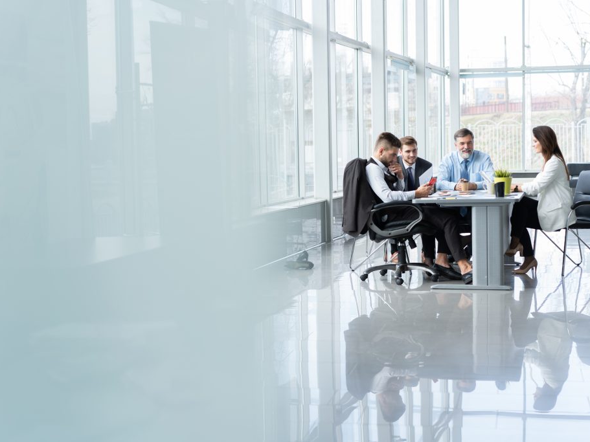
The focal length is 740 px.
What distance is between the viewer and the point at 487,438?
105 inches

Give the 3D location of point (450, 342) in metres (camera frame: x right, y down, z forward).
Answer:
(0.85, 0.67, 4.04)

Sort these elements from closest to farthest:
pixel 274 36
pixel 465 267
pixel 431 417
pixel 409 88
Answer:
pixel 431 417 < pixel 274 36 < pixel 465 267 < pixel 409 88

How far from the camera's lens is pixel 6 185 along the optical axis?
1.59 meters

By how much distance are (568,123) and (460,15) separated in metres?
3.33

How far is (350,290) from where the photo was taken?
567cm

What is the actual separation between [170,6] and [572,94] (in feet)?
50.3

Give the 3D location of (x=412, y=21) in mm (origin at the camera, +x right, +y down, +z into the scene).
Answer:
(2075, -3542, 13026)

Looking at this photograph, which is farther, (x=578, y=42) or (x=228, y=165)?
(x=578, y=42)

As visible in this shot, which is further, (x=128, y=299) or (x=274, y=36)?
(x=274, y=36)

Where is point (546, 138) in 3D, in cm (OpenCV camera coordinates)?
(205, -68, 598)

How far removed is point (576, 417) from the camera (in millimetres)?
2843

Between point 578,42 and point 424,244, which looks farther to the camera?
point 578,42

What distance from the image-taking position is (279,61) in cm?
768

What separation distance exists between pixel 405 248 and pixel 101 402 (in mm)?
4511

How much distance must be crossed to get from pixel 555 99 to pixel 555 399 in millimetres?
14010

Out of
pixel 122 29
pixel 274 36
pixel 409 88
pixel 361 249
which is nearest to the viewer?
pixel 122 29

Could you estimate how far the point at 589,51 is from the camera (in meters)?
15.5

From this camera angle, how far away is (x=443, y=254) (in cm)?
637

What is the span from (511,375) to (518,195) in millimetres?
2460

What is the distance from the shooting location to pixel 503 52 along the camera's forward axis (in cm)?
1609

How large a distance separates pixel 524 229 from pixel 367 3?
5.22 meters

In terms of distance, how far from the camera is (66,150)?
177cm
